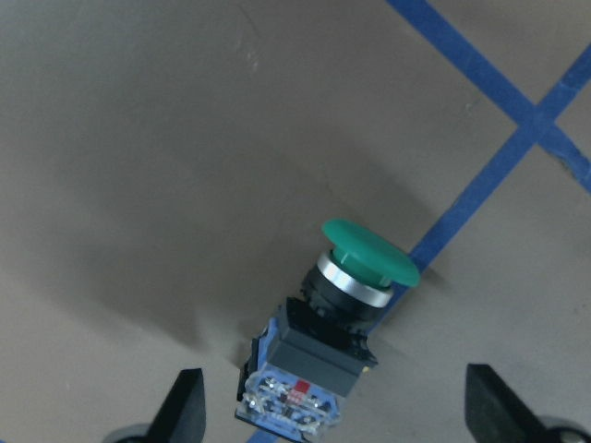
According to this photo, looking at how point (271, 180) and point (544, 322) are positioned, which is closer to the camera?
point (271, 180)

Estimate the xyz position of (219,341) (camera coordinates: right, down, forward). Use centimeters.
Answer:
(-3.2, 4.9, 17.6)

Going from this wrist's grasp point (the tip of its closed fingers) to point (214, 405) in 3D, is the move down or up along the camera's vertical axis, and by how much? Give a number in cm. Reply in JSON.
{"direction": "down", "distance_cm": 2.0}

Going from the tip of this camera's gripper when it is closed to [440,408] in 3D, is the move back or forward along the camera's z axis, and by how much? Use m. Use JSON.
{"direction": "forward", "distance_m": 0.032}

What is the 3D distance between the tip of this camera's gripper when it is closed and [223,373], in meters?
0.048

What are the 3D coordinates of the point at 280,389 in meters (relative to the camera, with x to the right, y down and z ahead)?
(-0.006, 0.059, 0.153)

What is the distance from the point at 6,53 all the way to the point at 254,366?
14.1 cm

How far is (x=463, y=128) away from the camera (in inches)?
6.65

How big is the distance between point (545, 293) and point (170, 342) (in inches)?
6.33

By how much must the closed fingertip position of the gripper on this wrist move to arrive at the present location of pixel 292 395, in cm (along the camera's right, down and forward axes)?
(-1.4, 0.4, -0.7)

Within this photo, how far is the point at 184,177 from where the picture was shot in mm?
163

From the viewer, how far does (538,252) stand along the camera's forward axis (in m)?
0.182

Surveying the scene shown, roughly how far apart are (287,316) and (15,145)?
0.382 feet

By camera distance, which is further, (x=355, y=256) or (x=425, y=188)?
(x=425, y=188)

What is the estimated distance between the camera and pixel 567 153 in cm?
17.5

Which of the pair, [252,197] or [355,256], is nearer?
[355,256]

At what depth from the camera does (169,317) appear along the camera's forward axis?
0.172 meters

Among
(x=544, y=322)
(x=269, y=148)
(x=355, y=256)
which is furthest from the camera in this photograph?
(x=544, y=322)

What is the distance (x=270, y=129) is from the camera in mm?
162

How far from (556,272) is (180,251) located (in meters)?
0.159

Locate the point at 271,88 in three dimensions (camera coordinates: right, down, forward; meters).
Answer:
(-0.010, -0.050, 0.159)

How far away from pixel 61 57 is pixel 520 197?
184 mm

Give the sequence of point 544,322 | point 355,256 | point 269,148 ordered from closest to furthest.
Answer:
point 355,256
point 269,148
point 544,322

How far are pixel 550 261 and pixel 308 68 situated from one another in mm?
130

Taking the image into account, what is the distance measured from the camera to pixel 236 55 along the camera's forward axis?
0.156m

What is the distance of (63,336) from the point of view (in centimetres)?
17.0

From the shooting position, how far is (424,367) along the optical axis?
7.38 inches
